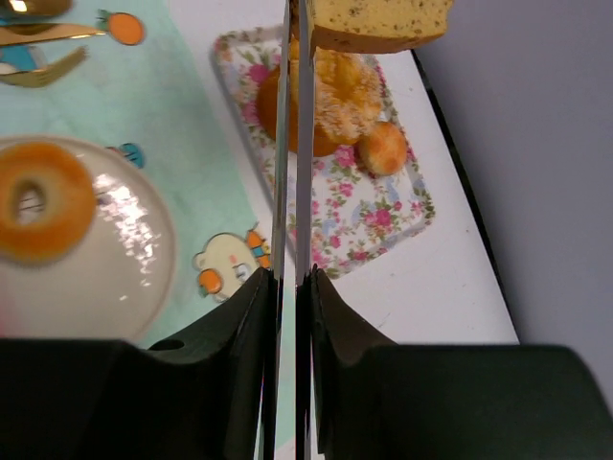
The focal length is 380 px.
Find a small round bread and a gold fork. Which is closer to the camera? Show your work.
Small round bread: pixel (39, 167), depth ≈ 28.9 cm
Gold fork: pixel (41, 77), depth ≈ 32.7 cm
Compare the depths: 28.9 < 32.7
Answer: small round bread
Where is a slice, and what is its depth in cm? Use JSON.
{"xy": [350, 26], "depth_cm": 20.7}
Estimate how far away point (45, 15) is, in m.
0.34
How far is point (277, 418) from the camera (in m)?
0.40
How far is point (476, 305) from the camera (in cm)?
55.1
